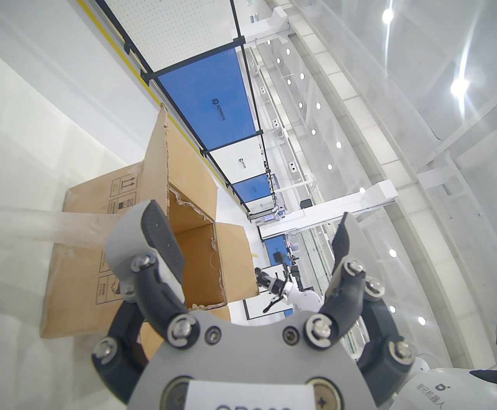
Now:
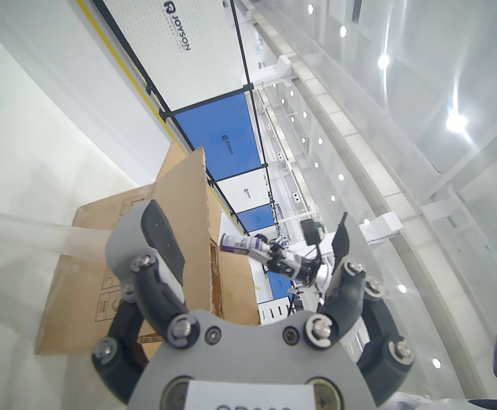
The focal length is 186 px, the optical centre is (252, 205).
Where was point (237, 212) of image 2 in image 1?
[232, 183]
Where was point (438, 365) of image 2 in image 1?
[423, 323]
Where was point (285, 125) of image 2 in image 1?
[281, 88]
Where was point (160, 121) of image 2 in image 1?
[143, 85]
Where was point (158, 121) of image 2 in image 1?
[141, 85]
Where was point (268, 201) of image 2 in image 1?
[263, 171]
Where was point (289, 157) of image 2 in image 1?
[286, 124]
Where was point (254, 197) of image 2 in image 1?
[250, 167]
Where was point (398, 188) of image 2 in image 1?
[396, 155]
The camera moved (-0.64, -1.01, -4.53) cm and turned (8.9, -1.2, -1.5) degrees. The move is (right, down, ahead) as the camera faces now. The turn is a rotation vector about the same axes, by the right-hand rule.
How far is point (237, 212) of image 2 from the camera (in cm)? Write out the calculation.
In image 1: (232, 183)
Lens distortion: small
Without the rotation = (232, 183) rotated by (-8.9, 1.2, 1.5) degrees = (236, 212)
Parallax in x = 236 - 237 = -1 px, too small to triangulate
Depth: about 419.2 cm
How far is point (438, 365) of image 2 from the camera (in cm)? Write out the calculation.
In image 1: (423, 323)
Lens distortion: too large to triangulate
Depth: about 360.1 cm
